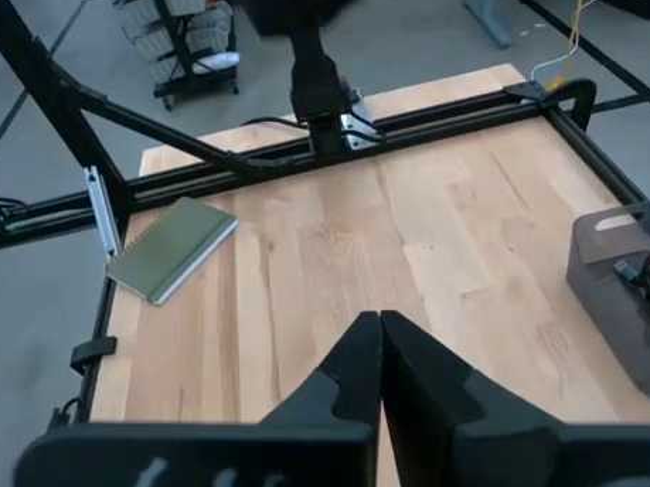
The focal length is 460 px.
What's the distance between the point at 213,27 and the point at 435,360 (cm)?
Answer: about 308.0 cm
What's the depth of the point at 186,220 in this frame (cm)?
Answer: about 73.2 cm
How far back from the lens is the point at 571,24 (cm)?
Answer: about 263.2 cm
